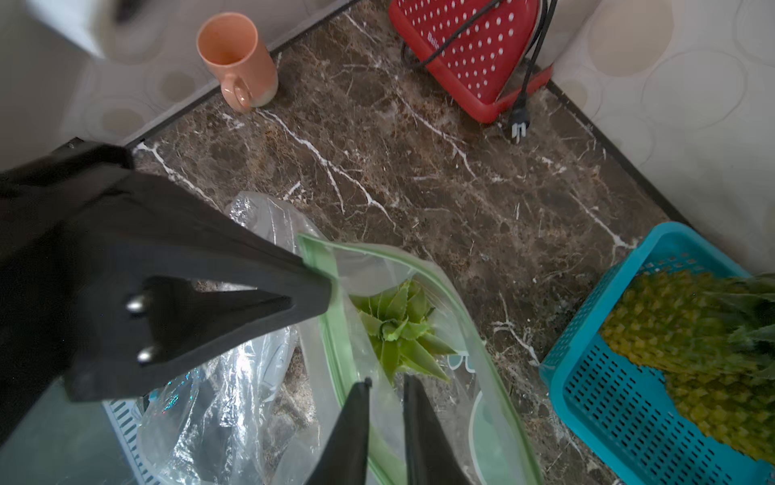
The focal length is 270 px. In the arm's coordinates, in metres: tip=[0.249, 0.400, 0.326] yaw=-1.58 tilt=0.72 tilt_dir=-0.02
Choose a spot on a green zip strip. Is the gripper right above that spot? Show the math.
Green zip strip: pixel (343, 376)
Going straight down, the gripper lands at: (385, 336)
Gap right in the image ≈ -0.021 m
Gap up in the image ≈ -0.001 m
Image right, in the arm's axes = (cos(yaw), sin(yaw)) = (cos(-1.58), sin(-1.58)) = (-0.009, -1.000)
Image up, in the arm's axes = (-sin(yaw), cos(yaw)) = (1.000, -0.009)
Move = gap right × image right + gap up × image up = -0.021 × (-0.009, -1.000) + (-0.001) × (1.000, -0.009) = (-0.001, 0.021) m
New position = tip + move = (0.249, 0.400) + (-0.001, 0.021) = (0.248, 0.421) m
Distance to move = √((-0.001)² + 0.021²) = 0.021 m
Lined up (within 0.02 m)? 0.021 ≥ 0.02, so no
